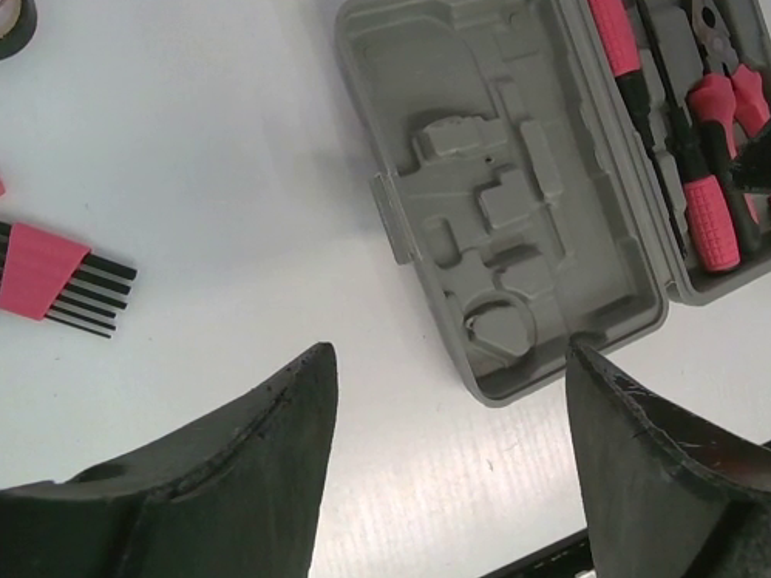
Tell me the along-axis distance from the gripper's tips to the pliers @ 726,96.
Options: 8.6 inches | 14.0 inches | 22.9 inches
8.6 inches

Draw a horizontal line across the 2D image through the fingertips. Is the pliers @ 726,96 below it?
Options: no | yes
no

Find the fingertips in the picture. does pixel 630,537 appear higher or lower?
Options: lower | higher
lower

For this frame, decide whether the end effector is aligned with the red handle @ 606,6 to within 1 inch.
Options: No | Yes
No

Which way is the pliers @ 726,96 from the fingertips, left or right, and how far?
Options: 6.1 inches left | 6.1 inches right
6.1 inches right

